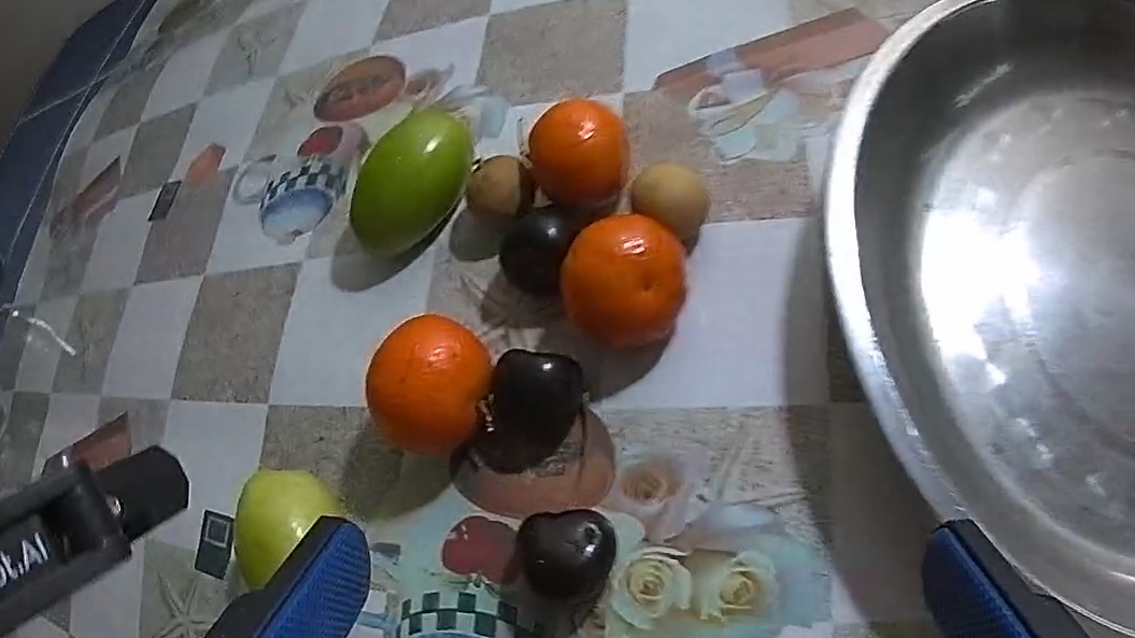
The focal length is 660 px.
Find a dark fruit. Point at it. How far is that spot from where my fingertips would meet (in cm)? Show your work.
Where the fingertips would meet: pixel (645, 517), depth ≈ 12.9 cm
Dark fruit: pixel (568, 549), depth ≈ 16.1 cm
Ahead = object depth − fingertip depth = 16.1 − 12.9 = 3.2 cm
Right of the fingertips ≈ -1.9 cm
Down from the fingertips ≈ 1.8 cm
Straight-line distance = √(ahead² + right² + down²) = √(3.2² + (-1.9)² + 1.8²) = 4.1 cm
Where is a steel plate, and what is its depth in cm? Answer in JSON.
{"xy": [1124, 297], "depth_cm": 17.0}
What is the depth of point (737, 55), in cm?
23.5
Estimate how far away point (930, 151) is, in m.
0.195
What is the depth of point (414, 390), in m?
0.171
